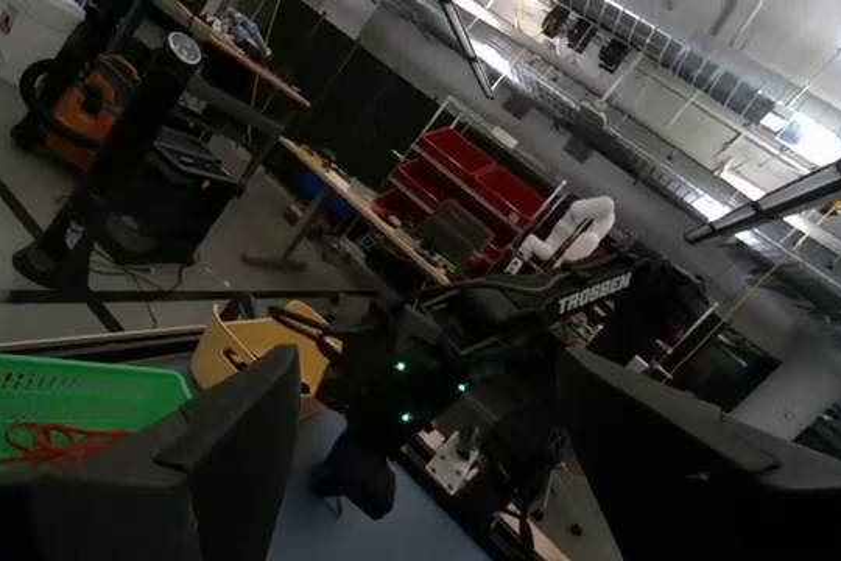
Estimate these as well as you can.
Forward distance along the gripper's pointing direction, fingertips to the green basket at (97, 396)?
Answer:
24.5 cm ahead.
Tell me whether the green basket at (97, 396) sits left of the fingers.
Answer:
yes
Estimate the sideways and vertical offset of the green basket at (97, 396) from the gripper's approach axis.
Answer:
It's 24.2 cm to the left and 16.3 cm down.
